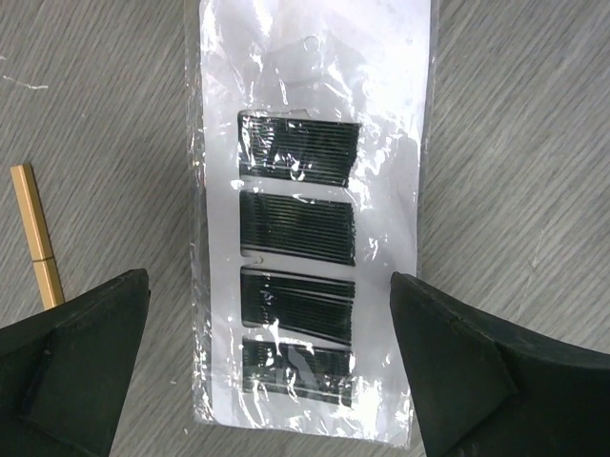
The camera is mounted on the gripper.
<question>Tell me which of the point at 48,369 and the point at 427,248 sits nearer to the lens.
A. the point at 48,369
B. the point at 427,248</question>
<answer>A. the point at 48,369</answer>
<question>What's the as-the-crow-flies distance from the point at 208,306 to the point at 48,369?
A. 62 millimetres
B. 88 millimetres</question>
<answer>B. 88 millimetres</answer>
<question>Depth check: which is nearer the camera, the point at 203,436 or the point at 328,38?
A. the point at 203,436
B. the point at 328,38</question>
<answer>B. the point at 328,38</answer>
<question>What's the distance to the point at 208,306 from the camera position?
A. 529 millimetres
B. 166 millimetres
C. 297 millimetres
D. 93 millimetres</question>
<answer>B. 166 millimetres</answer>
